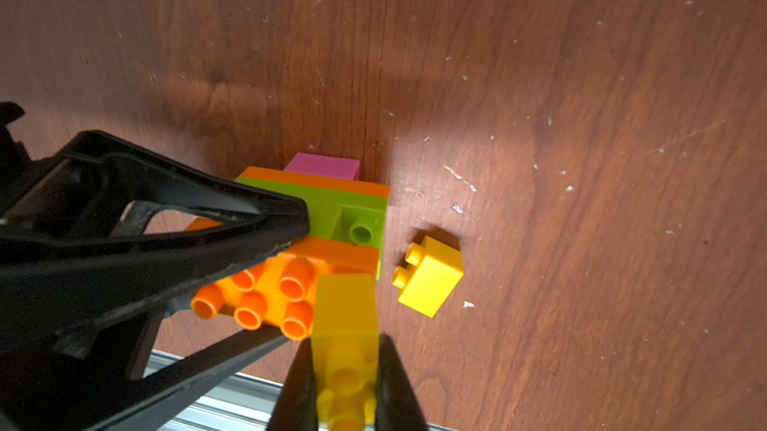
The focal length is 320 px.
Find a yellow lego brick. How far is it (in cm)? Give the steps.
Position in the image: (431, 276)
Edges: (408, 306), (446, 245)
Span in pixels = sqrt((446 - 408)^2 + (306 - 245)^2) = 72 px
Actual span: about 3.4 cm
Distance = focal length * actual span / span in pixels = 320 * 3.4 / 72 = 15.1 cm
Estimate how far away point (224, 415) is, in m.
0.27
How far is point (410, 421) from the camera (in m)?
0.06
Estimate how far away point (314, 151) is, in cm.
15.4
